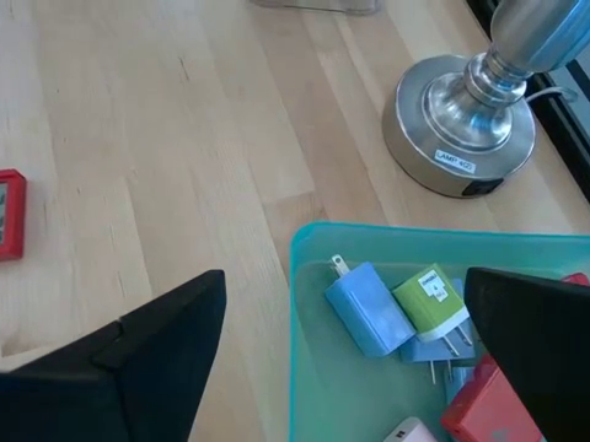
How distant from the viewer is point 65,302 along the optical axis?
10.89 inches

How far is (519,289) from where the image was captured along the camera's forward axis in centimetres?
8.2

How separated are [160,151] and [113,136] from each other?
0.127 feet

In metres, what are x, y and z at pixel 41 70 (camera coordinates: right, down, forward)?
(-0.210, -0.125, 0.338)

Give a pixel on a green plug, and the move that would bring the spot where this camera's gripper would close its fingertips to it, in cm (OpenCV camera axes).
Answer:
(436, 302), offset (7.1, 3.2, 13.3)

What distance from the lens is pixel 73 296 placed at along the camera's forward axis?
27.9cm

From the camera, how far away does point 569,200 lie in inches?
13.94

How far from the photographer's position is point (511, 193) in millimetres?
349

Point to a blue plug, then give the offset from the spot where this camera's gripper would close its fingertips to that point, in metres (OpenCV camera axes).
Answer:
(366, 308), offset (0.030, 0.037, 0.142)

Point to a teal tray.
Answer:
(312, 247)

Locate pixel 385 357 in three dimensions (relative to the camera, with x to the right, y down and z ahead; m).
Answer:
(0.066, 0.099, 0.286)

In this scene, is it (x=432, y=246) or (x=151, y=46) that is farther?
(x=151, y=46)

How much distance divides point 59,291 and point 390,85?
0.32 metres

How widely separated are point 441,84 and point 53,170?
315mm

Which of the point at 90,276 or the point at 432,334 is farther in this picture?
the point at 90,276

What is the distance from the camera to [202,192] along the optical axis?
12.45 inches

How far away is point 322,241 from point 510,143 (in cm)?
18.5

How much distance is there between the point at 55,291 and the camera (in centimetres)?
27.9

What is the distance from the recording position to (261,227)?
0.31 m
